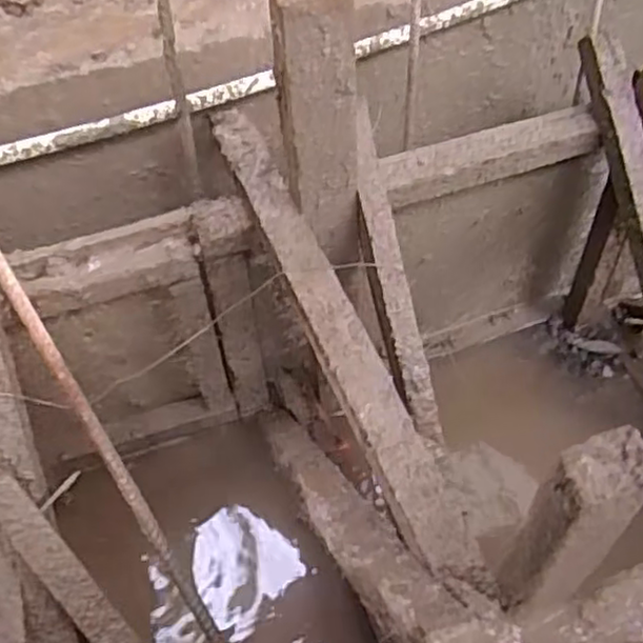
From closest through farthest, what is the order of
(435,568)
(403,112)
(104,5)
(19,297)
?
(435,568) < (19,297) < (104,5) < (403,112)

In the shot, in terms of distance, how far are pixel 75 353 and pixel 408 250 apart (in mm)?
495

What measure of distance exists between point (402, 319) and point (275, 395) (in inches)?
15.28

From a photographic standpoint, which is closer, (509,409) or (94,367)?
(94,367)

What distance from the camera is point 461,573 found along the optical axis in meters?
0.563

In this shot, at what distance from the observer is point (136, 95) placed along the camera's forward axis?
2.906ft

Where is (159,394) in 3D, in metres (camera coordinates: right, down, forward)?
(-0.252, 0.113, 1.121)

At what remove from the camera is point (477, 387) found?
1.235m

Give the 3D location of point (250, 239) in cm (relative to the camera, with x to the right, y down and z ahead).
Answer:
(-8.5, -9.9, 87.2)

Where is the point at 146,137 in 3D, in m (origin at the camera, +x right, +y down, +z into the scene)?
(-0.223, -0.235, 0.922)

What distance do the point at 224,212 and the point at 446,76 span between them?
1.342 ft

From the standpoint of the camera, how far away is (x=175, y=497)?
1.134m

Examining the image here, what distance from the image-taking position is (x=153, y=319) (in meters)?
0.992

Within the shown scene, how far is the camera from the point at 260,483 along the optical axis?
1.137m

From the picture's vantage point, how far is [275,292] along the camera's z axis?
104.5 cm

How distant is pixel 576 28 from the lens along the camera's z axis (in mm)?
1092

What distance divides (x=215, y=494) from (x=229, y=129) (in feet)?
1.855

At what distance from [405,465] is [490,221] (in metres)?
0.564

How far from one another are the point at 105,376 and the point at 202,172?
0.324m

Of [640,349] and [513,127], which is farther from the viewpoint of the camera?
[640,349]

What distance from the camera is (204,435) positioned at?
1148 mm

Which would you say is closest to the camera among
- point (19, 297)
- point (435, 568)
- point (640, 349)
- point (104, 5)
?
point (435, 568)

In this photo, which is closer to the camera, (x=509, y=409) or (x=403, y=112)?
(x=403, y=112)
